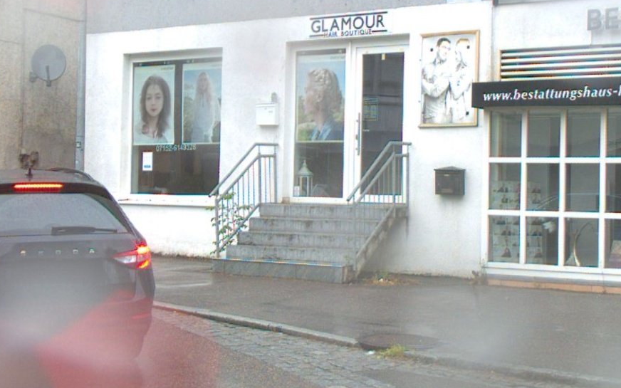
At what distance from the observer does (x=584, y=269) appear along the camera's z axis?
48.3 feet

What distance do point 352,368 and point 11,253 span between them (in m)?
2.88

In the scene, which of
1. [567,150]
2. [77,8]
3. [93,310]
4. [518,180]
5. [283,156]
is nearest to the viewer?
[93,310]

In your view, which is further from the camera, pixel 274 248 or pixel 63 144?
pixel 63 144

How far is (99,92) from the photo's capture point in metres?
19.7

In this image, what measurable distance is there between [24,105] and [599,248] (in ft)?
38.9

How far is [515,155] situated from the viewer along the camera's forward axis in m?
15.6

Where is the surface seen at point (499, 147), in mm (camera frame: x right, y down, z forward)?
(2580, -600, 15819)

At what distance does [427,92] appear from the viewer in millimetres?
16292

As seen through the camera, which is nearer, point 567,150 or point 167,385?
point 167,385

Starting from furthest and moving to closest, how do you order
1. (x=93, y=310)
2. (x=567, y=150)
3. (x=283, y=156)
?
(x=283, y=156) → (x=567, y=150) → (x=93, y=310)

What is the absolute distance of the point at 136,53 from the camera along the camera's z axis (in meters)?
19.4

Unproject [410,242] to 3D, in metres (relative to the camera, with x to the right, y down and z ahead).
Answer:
(1.42, 0.66, 16.47)

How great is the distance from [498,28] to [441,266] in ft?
10.6

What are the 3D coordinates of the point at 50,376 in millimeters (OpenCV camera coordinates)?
(-1858, 1242, 8169)

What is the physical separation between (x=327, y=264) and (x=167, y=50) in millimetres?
5491

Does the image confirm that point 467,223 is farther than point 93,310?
Yes

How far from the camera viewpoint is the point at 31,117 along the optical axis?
22.3 meters

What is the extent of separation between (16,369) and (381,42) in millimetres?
9743

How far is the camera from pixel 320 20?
1730cm

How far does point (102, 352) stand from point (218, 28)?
10858mm

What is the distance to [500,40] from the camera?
52.0ft

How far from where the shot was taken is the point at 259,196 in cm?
1786
